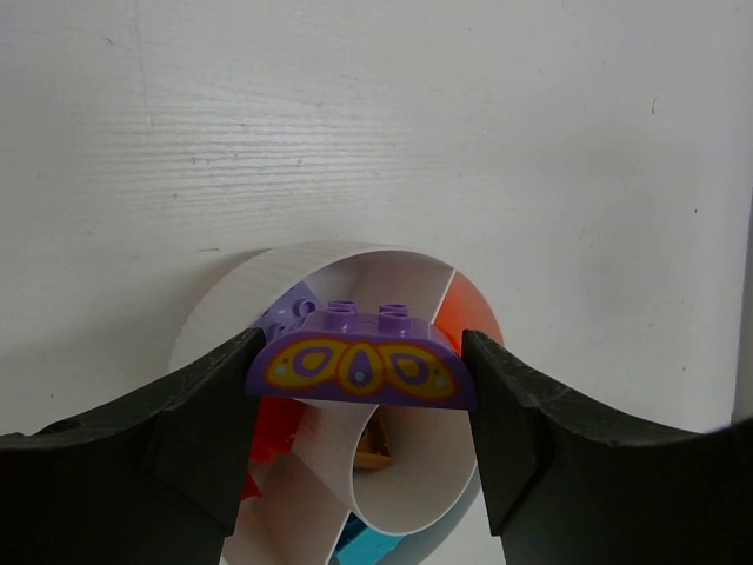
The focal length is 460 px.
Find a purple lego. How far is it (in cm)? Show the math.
Position in the image: (346, 356)
Edges: (267, 346), (458, 358)
Apparent span = √((458 - 267)² + (358 - 346)²) = 191 px
Actual span ≈ 5.0 cm
Depth = focal length × actual span / apparent span = 460 × 5.0 / 191 = 12.0 cm
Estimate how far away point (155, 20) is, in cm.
20.4
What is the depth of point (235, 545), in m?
0.185
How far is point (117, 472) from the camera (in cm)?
6.5
